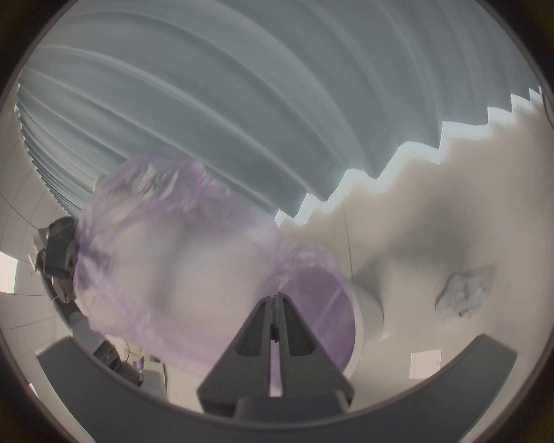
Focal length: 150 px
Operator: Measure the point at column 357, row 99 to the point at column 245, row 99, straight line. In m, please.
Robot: ~0.270 metres
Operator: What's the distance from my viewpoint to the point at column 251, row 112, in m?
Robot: Close to 0.317 metres.
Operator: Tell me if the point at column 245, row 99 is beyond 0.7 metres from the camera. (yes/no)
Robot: no
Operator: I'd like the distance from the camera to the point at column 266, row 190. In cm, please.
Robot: It's 54.7 centimetres away.
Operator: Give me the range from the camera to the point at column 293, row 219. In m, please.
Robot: It's 0.676 metres away.
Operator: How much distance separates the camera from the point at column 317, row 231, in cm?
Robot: The point at column 317, row 231 sits about 54.2 centimetres away.
